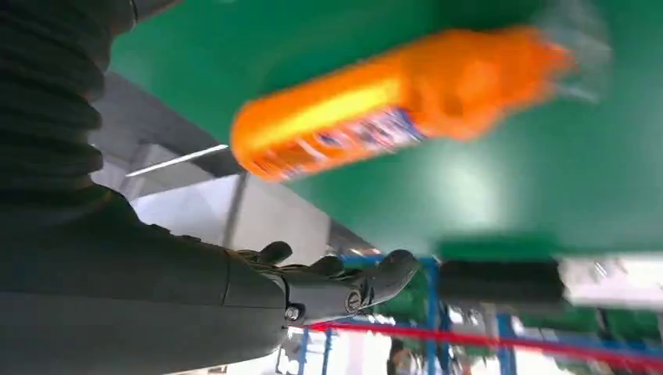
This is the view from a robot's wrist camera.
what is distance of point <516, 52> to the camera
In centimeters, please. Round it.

Roughly 19 centimeters.

